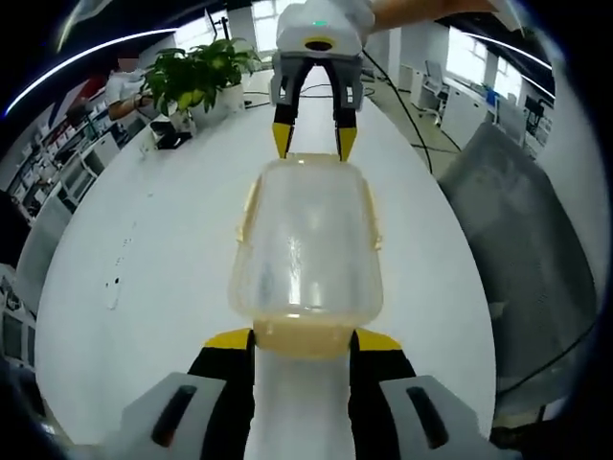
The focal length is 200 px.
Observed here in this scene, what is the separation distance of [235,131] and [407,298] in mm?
544

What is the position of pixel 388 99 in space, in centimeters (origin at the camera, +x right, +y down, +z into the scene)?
(151.6, -243.9, 271.6)

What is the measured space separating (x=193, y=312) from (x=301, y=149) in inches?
13.87

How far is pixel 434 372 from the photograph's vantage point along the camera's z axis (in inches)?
5.94

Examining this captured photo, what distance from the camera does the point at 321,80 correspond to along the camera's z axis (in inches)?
31.98

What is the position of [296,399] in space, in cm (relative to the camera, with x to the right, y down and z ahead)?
(-0.6, 16.0, 15.4)

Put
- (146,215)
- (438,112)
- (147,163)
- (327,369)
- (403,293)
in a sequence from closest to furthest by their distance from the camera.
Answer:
(327,369)
(403,293)
(146,215)
(147,163)
(438,112)

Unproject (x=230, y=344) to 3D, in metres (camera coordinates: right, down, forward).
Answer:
(-0.036, 0.054, 0.087)

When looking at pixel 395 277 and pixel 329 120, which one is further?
pixel 329 120

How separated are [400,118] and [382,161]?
105.01 inches

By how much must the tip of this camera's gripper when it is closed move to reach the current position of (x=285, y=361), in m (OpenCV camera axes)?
(-0.014, 0.076, 0.054)

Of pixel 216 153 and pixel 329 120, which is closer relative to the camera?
pixel 216 153

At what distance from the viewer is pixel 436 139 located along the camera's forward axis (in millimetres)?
1907

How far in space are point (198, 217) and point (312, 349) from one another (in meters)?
0.278

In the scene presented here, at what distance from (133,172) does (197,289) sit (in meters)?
0.522

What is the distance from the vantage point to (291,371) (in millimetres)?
172

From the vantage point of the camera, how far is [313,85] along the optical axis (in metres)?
0.731

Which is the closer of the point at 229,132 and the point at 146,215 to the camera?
the point at 146,215

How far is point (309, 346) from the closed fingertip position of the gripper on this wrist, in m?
0.022

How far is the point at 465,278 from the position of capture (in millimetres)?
209

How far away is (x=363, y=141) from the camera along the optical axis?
401 millimetres

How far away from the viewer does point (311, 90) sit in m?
0.679

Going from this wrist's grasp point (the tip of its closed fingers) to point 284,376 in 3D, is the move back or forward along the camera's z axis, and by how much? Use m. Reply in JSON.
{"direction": "forward", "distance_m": 0.045}

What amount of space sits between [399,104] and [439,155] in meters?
1.597

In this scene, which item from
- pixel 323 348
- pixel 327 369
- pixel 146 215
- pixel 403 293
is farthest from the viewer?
pixel 146 215

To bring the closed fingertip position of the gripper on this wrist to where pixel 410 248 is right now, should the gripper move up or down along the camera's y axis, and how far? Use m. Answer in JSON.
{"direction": "up", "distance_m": 0.036}

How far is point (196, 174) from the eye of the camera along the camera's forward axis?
1.222ft
